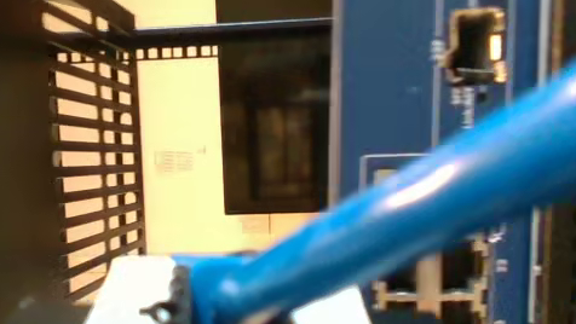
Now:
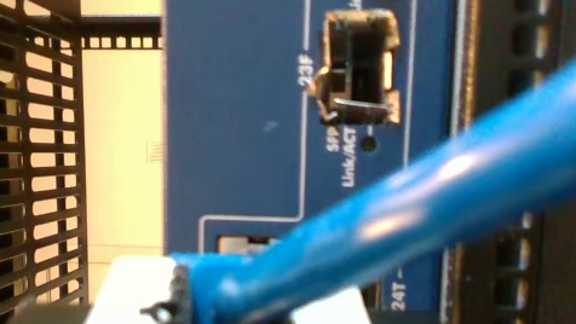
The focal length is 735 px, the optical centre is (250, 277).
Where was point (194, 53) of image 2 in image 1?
[357, 40]
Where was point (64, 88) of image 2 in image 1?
[122, 94]
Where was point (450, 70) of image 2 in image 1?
[537, 45]
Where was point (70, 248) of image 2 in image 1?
[131, 239]
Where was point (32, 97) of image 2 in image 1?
[104, 102]
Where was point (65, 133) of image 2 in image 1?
[123, 134]
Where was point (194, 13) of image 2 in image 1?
[357, 13]
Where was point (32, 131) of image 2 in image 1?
[103, 132]
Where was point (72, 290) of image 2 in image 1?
hidden
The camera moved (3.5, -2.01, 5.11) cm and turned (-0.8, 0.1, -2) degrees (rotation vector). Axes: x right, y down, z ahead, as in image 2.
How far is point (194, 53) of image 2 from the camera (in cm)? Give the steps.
Match in image 1: (357, 40)
Lens distortion: small
Without the rotation = (357, 40) rotated by (0.8, -0.1, 2) degrees = (365, 33)
Parallax in x = 365 - 194 = 171 px
Pixels from centre = 365 - 250 = 115 px
Depth = (focal length × move right - pixels from centre × move ahead) / parallax = (735 × 3.5 - 115 × 5.11) / 171 = (2572.5 - 587.65) / 171 = 1984.85 / 171 = 11.6 cm
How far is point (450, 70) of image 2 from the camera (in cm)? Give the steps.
Match in image 1: (537, 45)
Lens distortion: small
Without the rotation = (537, 45) rotated by (0.8, -0.1, 2) degrees = (545, 44)
Parallax in x = 545 - 450 = 95 px
Pixels from centre = 545 - 250 = 295 px
Depth = (focal length × move right - pixels from centre × move ahead) / parallax = (735 × 3.5 - 295 × 5.11) / 95 = (2572.5 - 1507.45) / 95 = 1065.05 / 95 = 11.2 cm
